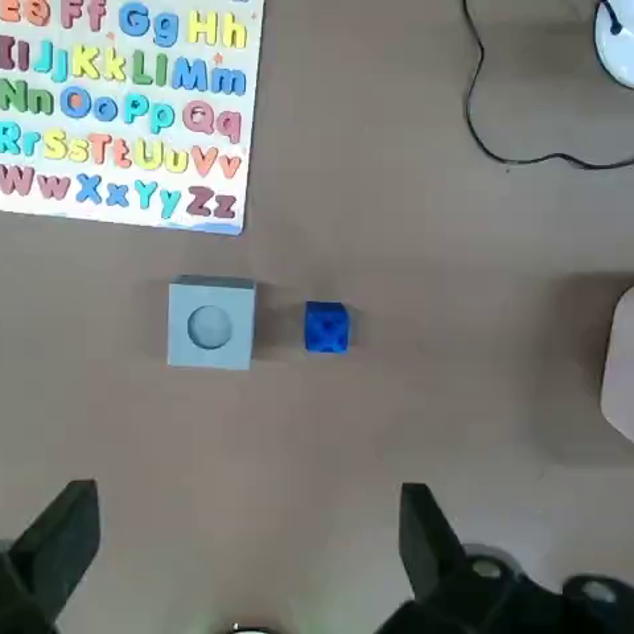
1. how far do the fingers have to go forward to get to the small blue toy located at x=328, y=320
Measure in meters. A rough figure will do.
0.41
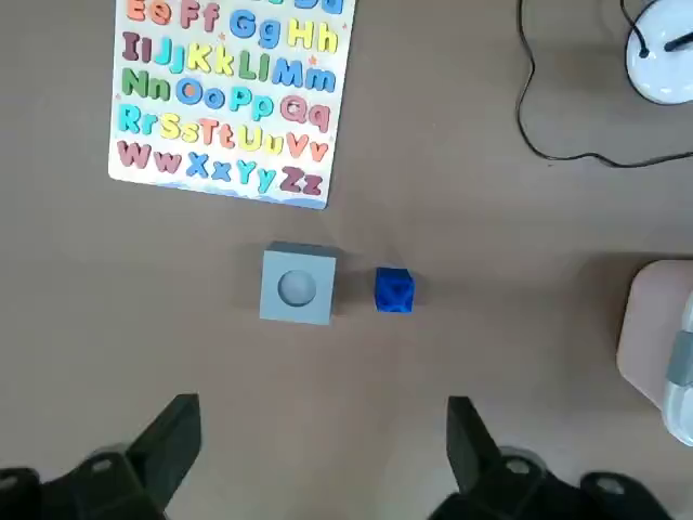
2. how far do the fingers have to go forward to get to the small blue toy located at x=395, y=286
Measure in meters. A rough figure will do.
0.39
